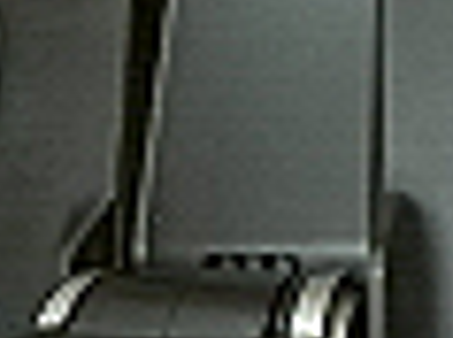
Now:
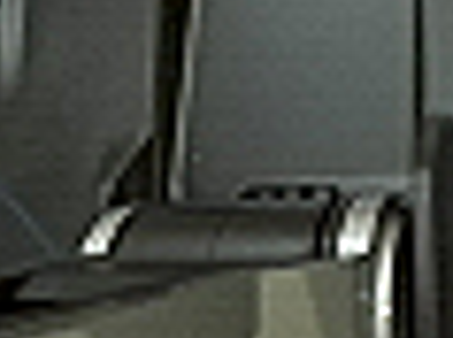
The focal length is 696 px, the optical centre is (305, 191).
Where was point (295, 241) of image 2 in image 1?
[250, 321]
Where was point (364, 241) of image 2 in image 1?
[317, 322]
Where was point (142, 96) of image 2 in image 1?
[106, 159]
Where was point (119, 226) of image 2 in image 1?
[79, 295]
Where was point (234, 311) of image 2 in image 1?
out of view
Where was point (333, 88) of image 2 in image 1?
[295, 158]
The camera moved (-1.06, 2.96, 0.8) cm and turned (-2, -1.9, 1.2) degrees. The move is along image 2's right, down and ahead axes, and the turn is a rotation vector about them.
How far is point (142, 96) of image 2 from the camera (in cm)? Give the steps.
Same point in image 1: (106, 159)
Lens distortion: small
Without the rotation = (106, 159) rotated by (2, 1.9, -1.2) degrees = (129, 139)
Parallax in y = 139 - 96 = 43 px
Pixels from centre = 139 - 191 = -52 px
Depth = (focal length * move down - pixels from centre * move ahead) / parallax = (696 * 2.96 - (-52) * 0.8) / 43 = (2060.16 - (-41.6)) / 43 = 2101.76 / 43 = 48.9 cm
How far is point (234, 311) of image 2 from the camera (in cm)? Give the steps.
Same point in image 1: out of view, so can't triangulate
Estimated depth ≈ 23.9 cm
